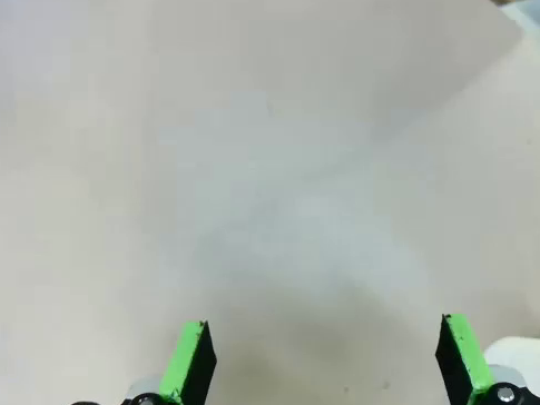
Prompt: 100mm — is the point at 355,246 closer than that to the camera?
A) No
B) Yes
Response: A

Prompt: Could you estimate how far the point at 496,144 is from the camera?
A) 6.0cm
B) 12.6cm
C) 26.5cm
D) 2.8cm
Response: C

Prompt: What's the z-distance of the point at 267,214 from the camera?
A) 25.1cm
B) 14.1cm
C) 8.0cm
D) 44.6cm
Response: A

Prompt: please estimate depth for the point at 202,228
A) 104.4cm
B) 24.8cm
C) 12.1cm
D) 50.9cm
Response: B

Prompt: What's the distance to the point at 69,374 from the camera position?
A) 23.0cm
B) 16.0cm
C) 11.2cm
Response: A

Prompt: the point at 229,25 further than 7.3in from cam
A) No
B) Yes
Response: B

